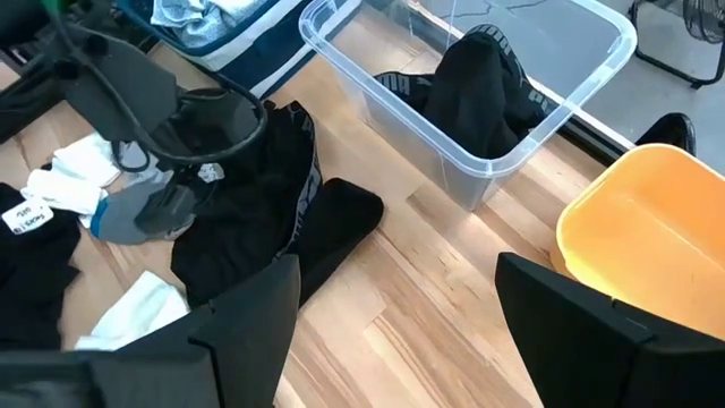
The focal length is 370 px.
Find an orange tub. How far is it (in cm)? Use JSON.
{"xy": [640, 228], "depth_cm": 37.3}
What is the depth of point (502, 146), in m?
0.344
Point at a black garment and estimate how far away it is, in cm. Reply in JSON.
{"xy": [36, 251], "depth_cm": 45.2}
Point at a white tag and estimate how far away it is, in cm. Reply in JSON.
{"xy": [24, 219], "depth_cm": 46.0}
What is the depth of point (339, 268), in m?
0.417
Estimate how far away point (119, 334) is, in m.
0.407
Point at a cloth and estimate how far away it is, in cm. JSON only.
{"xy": [152, 305], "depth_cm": 42.0}
